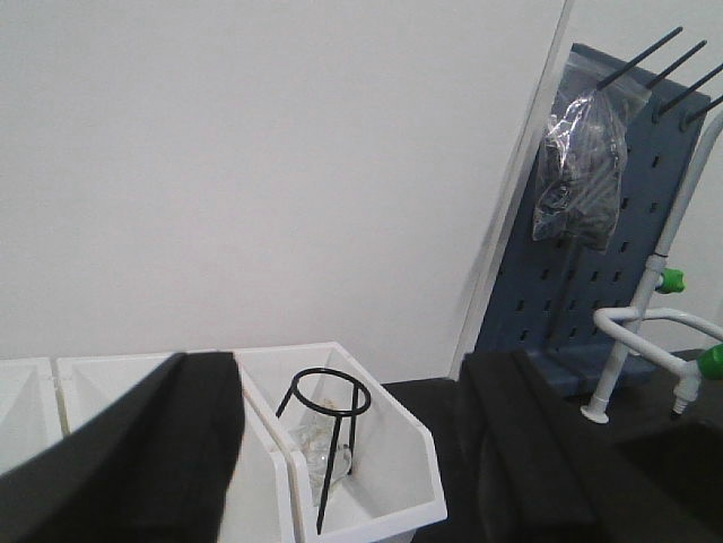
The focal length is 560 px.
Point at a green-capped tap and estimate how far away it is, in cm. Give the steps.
Position in the image: (712, 359)
Edges: (710, 348), (710, 379)
Size in pixels = 379 - 348 = 31 px
Real size ≈ 3.5 cm
Distance from the camera = focal length · real size / size in pixels = 560 · 3.5 / 31 = 63.2 cm
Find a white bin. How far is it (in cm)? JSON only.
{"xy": [390, 497], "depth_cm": 56.5}
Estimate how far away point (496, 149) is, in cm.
80.0
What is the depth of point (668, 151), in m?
0.961
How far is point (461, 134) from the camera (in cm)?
75.7
